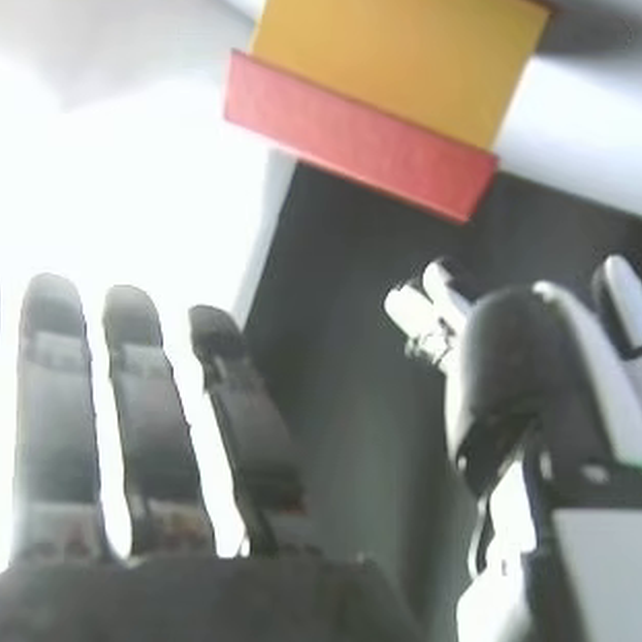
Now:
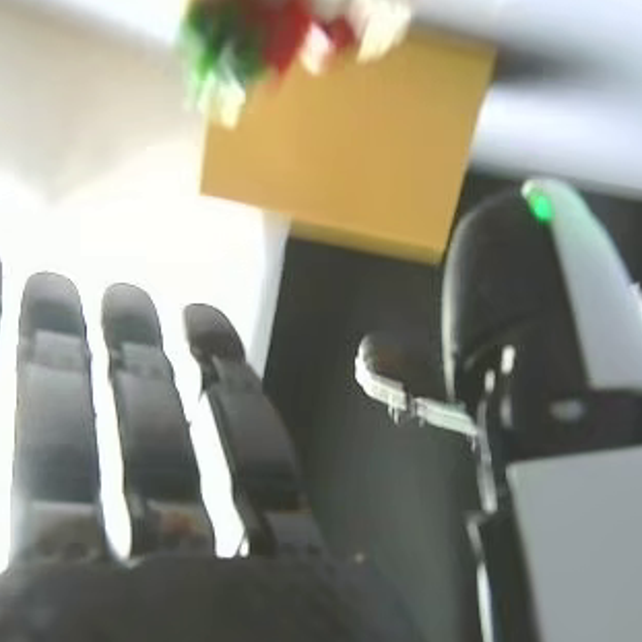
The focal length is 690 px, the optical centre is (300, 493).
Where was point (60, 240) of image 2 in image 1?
[72, 143]
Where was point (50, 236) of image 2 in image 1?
[62, 137]
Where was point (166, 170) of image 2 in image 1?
[185, 95]
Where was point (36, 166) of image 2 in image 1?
[59, 62]
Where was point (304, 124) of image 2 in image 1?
[344, 33]
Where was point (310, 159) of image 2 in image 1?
[344, 69]
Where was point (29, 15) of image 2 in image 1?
out of view
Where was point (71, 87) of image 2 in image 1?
out of view
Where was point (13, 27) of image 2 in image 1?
out of view
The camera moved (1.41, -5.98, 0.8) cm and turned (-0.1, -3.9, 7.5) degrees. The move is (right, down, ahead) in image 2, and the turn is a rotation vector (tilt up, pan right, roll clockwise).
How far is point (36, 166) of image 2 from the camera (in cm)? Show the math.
Match in image 1: (59, 62)
Lens distortion: too large to triangulate
Depth ~ 57.2 cm
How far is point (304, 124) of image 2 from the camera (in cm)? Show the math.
Match in image 1: (344, 33)
Lens distortion: too large to triangulate
Depth ~ 36.1 cm
